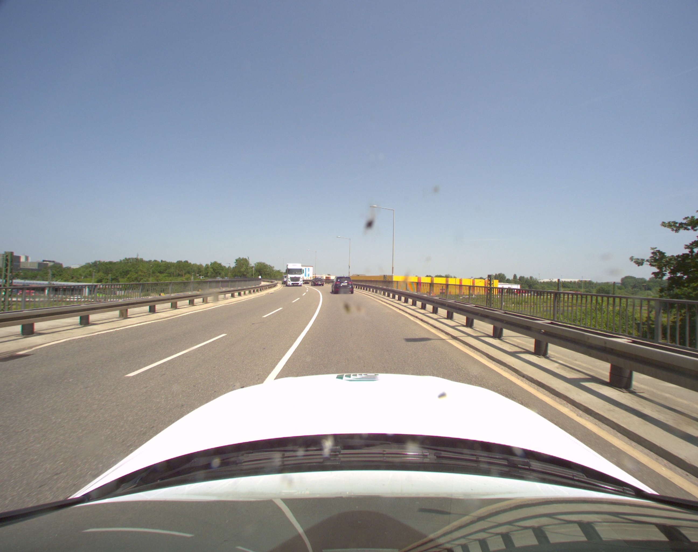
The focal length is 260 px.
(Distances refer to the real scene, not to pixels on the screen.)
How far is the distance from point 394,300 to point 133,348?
11849 millimetres

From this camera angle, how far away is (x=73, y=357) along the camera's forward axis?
16.5 feet

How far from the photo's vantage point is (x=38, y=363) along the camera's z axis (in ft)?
15.4

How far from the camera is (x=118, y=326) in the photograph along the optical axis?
26.4 feet

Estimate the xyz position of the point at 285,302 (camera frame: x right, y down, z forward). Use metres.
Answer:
(-4.12, 1.64, 15.66)

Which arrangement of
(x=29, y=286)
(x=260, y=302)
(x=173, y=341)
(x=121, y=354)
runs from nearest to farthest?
1. (x=121, y=354)
2. (x=173, y=341)
3. (x=29, y=286)
4. (x=260, y=302)

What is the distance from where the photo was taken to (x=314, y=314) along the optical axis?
10.2 meters

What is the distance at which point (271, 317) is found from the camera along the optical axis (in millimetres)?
9722

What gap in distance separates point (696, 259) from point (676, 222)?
8.15ft

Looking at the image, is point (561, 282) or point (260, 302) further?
point (561, 282)

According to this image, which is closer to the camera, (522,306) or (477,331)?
(477,331)

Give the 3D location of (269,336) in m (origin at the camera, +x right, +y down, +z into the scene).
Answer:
(-2.13, 1.54, 6.56)

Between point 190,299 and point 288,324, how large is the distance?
25.5 ft

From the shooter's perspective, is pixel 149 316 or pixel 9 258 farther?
pixel 9 258

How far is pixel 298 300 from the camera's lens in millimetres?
16544

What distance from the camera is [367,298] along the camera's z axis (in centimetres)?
1762

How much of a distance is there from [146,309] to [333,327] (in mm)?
8988

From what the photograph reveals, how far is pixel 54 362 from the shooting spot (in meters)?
4.75

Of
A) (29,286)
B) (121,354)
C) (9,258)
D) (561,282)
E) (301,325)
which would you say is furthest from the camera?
(561,282)

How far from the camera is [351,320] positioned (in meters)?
9.01

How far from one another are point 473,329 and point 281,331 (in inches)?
205

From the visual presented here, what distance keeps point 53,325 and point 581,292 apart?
47.6 ft

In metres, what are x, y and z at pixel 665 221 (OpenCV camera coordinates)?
(11.17, -1.86, 9.35)
